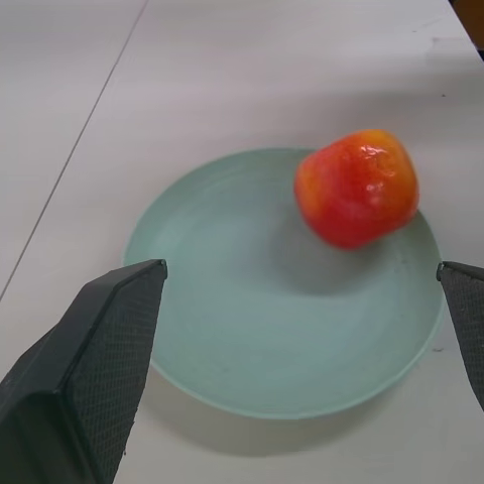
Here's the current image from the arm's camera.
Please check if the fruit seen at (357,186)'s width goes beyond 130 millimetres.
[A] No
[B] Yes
[A]

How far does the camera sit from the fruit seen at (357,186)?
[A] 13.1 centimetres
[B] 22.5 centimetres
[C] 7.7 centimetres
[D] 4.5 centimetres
[B]

